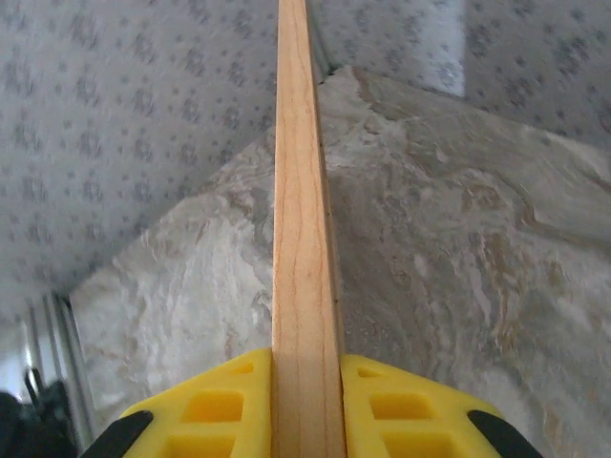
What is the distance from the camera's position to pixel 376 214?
1.703ft

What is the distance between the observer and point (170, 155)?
72.2 cm

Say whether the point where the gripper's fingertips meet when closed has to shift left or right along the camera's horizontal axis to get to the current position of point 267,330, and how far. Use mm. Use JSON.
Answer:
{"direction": "left", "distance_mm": 51}

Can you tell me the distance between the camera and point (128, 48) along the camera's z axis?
0.594 metres

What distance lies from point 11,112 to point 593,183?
78.6 cm

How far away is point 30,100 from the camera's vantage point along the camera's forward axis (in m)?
0.553

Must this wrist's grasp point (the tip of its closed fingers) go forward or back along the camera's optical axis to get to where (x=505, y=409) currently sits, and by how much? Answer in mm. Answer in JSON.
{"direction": "forward", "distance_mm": 243}

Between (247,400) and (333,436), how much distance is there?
0.018 meters

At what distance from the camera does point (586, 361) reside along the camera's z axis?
1.096 ft

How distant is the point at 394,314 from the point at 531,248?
167 mm

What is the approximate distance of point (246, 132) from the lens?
795 mm

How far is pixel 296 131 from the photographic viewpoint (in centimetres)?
13.1

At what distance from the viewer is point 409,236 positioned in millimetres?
479

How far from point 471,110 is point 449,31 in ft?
0.387

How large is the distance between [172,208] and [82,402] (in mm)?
362

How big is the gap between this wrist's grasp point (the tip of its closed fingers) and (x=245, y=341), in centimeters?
41.2

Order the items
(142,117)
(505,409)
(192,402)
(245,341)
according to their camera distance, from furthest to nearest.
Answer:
1. (142,117)
2. (245,341)
3. (505,409)
4. (192,402)

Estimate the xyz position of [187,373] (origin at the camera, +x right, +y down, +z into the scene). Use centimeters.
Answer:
(-15.7, 19.0, 48.7)

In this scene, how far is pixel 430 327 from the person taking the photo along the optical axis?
40.4 cm

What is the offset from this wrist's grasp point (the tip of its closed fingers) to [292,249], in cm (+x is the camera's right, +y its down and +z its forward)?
(-0.5, -3.0, 0.7)

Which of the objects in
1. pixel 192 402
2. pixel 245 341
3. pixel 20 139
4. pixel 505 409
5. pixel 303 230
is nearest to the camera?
pixel 192 402

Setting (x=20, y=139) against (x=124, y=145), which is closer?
(x=20, y=139)

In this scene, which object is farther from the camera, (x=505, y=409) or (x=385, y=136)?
(x=385, y=136)

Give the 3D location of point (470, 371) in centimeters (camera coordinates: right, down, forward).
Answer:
(16.1, 14.0, 36.5)

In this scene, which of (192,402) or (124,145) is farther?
(124,145)

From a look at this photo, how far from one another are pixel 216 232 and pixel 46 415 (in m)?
0.354

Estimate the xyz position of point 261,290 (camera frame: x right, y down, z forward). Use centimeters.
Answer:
(-6.4, 8.5, 52.0)
